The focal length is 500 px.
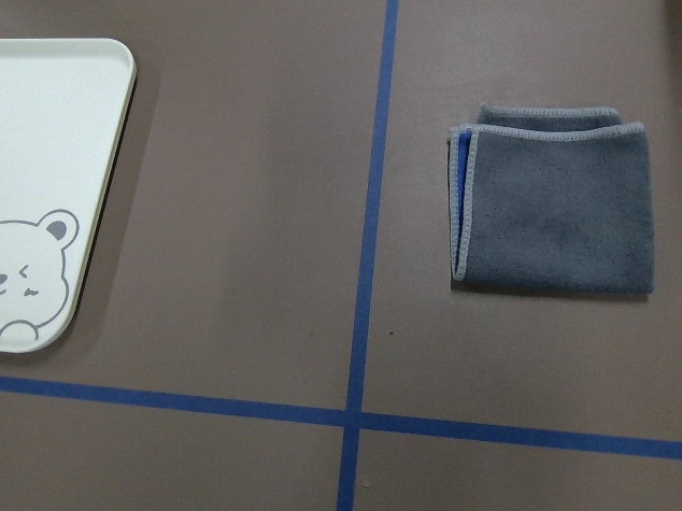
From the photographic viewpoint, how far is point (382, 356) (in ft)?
1.077

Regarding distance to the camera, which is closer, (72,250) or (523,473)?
(523,473)

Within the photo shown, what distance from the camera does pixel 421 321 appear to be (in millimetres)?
333

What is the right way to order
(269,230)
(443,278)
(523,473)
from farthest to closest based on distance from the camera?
1. (269,230)
2. (443,278)
3. (523,473)

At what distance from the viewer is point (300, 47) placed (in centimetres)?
41.3

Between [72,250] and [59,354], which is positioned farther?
[72,250]

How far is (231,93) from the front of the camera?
40.6 cm

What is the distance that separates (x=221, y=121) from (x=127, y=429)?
23.8 cm

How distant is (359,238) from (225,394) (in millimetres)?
140

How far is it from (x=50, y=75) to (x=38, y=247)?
6.34 inches

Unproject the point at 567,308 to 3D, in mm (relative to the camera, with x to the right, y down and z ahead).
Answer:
(148, 35, 326)

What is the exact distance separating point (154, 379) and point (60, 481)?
0.086 metres

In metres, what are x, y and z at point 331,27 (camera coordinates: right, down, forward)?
(-0.008, -0.191, 0.416)

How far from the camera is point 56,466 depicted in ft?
1.078

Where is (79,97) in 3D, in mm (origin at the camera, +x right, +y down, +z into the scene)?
(-222, -134, 421)

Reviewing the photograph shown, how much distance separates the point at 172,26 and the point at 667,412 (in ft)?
1.557

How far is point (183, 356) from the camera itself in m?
0.343

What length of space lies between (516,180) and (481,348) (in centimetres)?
11.9

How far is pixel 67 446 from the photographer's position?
0.332 metres

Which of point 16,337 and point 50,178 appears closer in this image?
point 16,337

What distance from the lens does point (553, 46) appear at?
38.8 cm

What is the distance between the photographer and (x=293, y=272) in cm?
35.3

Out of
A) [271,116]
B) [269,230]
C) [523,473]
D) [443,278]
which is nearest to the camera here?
[523,473]
